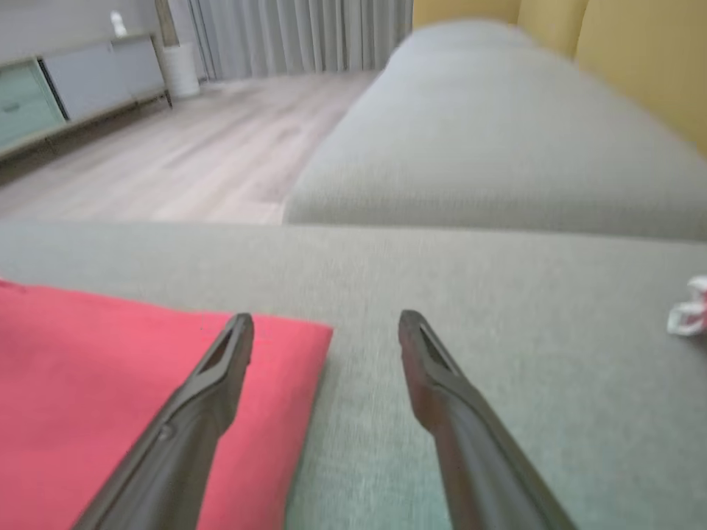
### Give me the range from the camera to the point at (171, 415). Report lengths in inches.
The point at (171, 415) sits about 2.7 in away.

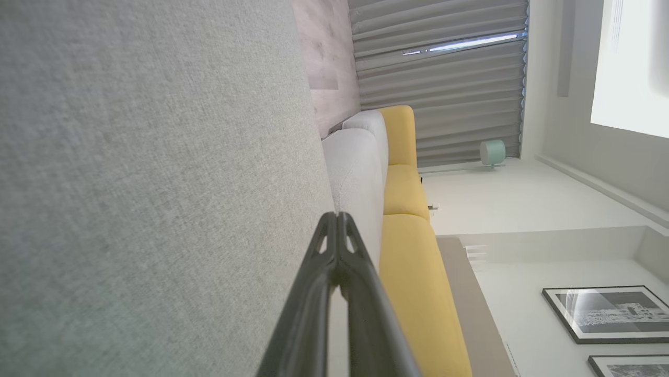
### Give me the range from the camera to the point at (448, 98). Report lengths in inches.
The point at (448, 98) sits about 129.0 in away.

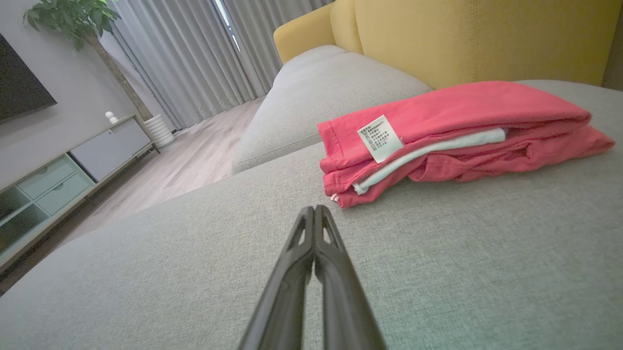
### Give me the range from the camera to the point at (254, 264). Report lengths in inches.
The point at (254, 264) sits about 8.4 in away.

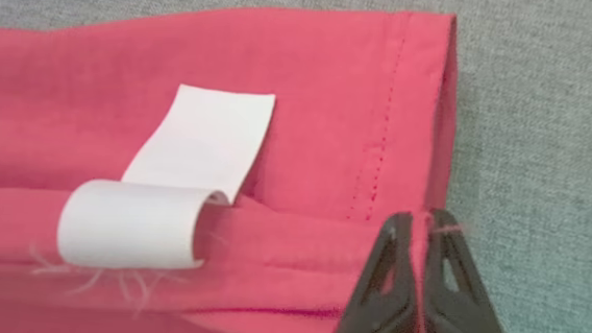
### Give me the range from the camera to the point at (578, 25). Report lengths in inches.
The point at (578, 25) sits about 5.6 in away.

